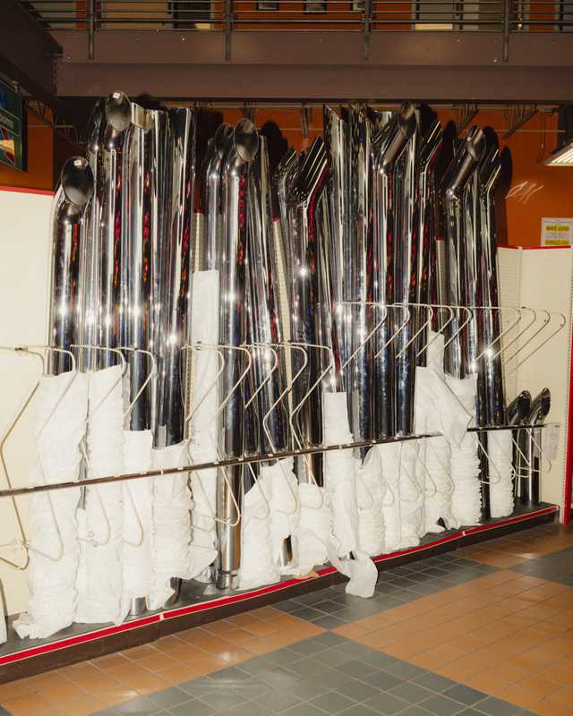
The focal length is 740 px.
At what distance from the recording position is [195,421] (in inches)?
137

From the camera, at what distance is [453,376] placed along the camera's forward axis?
4.58m

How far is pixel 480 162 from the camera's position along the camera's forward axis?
4703mm

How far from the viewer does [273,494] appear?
3.58 m

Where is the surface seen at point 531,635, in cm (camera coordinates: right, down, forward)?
(106, 121, 323)

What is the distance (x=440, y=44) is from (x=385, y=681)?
173 inches

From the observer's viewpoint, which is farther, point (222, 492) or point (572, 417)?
point (572, 417)

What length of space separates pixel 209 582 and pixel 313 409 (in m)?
0.99

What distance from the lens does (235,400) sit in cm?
344

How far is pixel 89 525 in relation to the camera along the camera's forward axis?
2918 mm

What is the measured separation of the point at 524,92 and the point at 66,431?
4.32m

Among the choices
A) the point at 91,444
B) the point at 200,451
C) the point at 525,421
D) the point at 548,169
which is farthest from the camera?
the point at 548,169

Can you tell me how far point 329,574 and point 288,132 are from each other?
15.9 ft

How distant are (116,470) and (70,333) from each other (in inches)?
22.3

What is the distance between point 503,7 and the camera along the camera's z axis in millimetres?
5324

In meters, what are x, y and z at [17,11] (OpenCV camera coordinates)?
(-1.81, -2.33, 5.00)

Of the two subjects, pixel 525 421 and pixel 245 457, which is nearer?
pixel 245 457

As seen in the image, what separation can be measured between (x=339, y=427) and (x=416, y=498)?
0.72 m

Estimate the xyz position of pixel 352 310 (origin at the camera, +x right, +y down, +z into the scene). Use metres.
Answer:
(0.35, -0.26, 4.00)

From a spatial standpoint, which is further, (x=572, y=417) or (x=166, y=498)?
(x=572, y=417)

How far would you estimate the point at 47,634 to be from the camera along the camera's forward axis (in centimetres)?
278

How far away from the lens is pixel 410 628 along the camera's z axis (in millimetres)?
3289

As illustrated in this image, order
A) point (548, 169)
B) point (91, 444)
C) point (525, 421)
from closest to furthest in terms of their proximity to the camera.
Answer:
point (91, 444) → point (525, 421) → point (548, 169)
